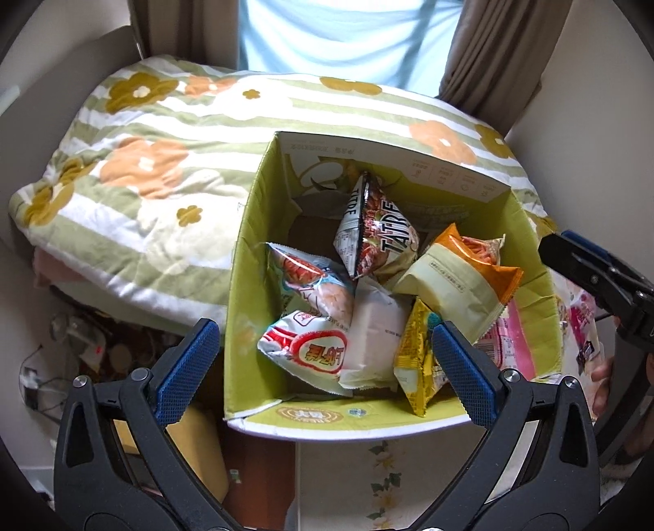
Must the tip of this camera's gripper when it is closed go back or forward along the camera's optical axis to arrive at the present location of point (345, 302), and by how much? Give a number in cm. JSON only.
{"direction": "forward", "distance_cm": 9.2}

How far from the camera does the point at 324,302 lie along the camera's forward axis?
203 mm

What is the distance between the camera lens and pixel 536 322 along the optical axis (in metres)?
0.20

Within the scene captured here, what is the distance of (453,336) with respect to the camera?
91 mm

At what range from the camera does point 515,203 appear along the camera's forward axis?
0.838 ft

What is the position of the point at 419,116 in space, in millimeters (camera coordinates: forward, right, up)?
(869, 374, 537)

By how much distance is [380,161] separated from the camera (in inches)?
10.38

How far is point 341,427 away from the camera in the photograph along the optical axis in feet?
0.41

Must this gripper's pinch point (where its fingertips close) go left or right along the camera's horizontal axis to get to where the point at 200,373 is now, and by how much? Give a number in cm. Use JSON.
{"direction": "left", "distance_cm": 5.1}

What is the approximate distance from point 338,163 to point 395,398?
0.25 meters

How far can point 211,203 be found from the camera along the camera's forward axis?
1.754 feet

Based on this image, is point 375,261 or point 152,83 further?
point 152,83

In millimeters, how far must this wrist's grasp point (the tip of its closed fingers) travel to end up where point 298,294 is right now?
87

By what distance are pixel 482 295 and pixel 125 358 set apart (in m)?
1.02

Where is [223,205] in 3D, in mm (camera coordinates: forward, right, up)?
(538, -235, 101)

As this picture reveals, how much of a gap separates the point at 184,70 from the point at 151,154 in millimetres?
605

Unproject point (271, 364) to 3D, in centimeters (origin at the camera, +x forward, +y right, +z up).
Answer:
(19.3, -4.6, -9.6)

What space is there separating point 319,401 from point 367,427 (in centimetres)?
8.7

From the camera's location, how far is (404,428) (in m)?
0.12

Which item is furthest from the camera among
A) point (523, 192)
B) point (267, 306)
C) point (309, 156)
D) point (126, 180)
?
point (523, 192)

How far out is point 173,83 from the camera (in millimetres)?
708

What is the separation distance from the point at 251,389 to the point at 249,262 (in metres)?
0.09

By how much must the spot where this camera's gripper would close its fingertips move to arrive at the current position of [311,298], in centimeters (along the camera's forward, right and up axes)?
(7.4, -1.2, -0.5)

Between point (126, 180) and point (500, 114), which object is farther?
point (500, 114)

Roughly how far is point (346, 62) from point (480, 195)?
4.023ft

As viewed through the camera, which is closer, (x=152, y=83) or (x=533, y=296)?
(x=533, y=296)

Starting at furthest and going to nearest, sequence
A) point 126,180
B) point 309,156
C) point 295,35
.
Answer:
point 295,35 → point 126,180 → point 309,156
